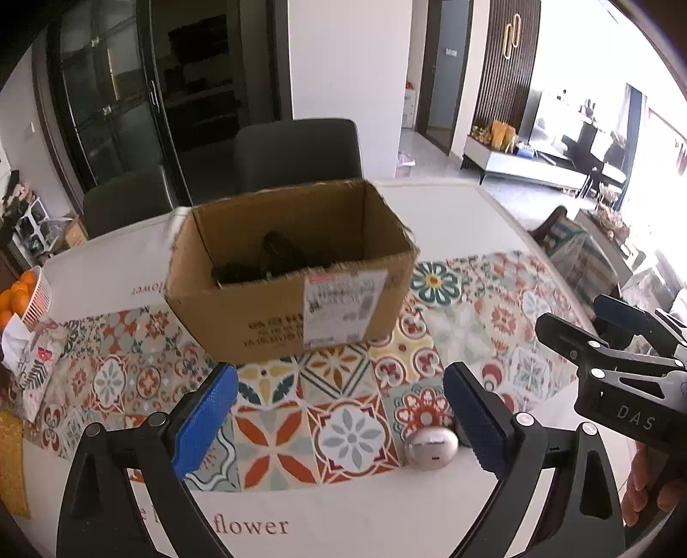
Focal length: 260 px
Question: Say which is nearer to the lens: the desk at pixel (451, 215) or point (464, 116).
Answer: Pretty sure it's the desk at pixel (451, 215).

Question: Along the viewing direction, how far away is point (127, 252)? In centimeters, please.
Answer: About 47 centimeters from the camera.

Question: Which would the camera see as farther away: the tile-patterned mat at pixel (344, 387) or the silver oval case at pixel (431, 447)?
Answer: The tile-patterned mat is deeper.

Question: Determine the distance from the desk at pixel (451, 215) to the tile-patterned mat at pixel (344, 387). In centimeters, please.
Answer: It's about 44 centimeters.

